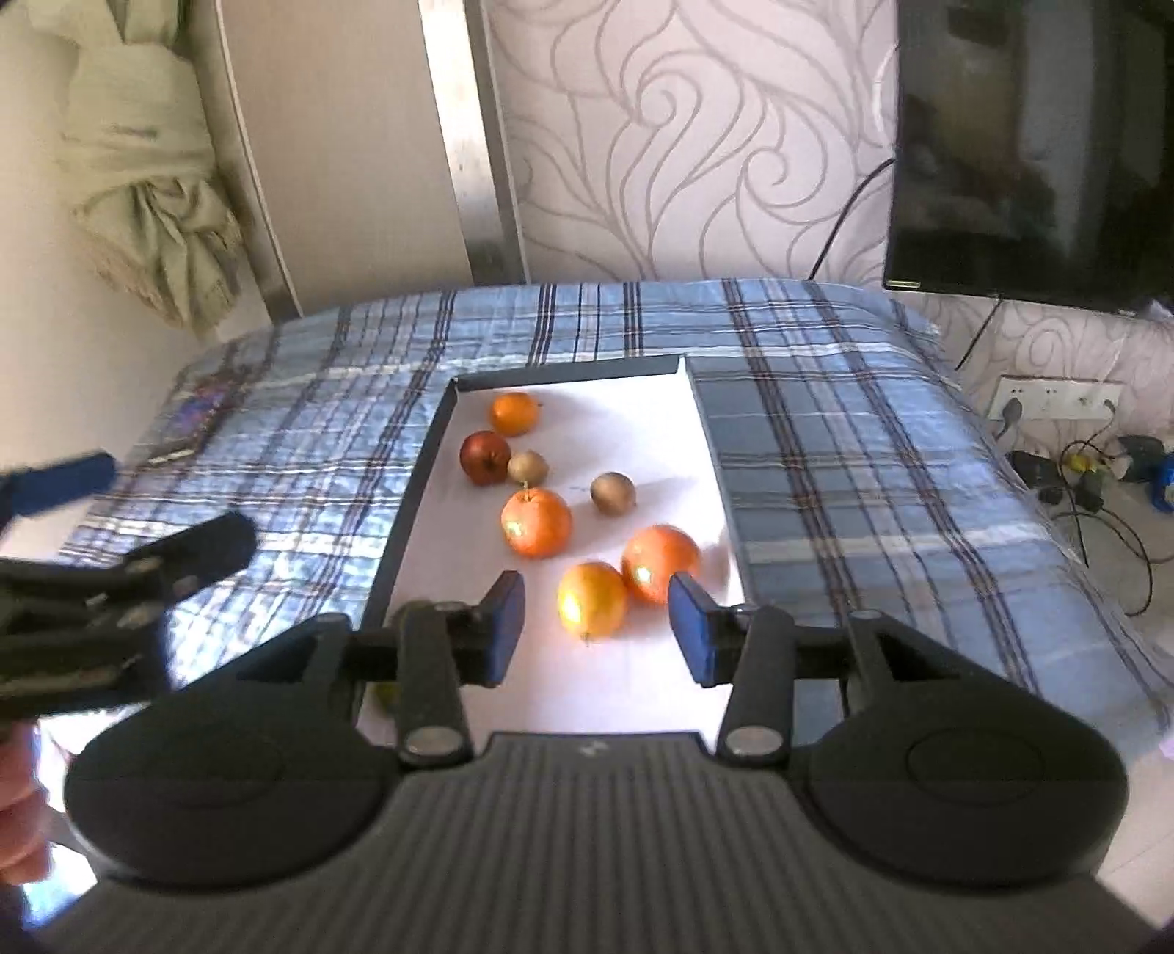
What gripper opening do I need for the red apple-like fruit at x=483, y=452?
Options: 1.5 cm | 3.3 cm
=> 3.3 cm
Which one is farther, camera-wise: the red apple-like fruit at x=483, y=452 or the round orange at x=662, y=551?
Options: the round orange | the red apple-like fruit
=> the red apple-like fruit
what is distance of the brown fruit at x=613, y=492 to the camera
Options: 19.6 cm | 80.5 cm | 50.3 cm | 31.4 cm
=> 31.4 cm
